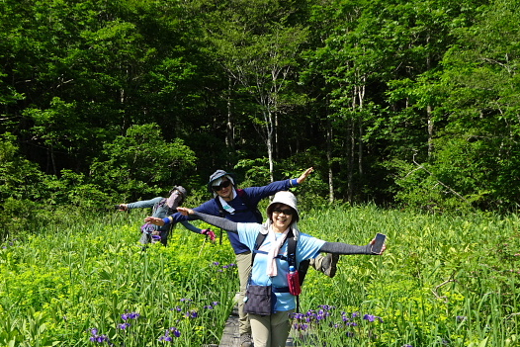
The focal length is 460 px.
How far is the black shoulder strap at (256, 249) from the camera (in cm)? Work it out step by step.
Edges: (266, 234), (252, 263)
Actual size ≈ 21.0 cm
Size in the image = sqrt((266 - 252)^2 + (263 - 234)^2) = 32 px
Distance = focal length * actual size / size in the image = 460 * 21.0 / 32 = 301.9 cm
